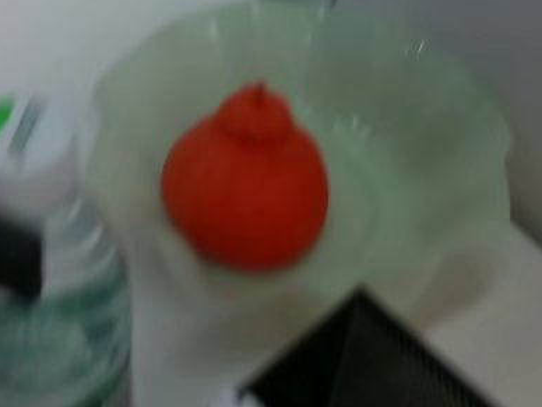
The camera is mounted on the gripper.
> Between the plate at (x=449, y=130) and the orange at (x=245, y=176), how far is it, in cm?
13.4 cm
> I'd like to know the width of the orange at (x=245, y=176). I need it in cm.
8.0 cm
> Which is the closer of the two, the orange at (x=245, y=176) or the plate at (x=449, y=130)?
the orange
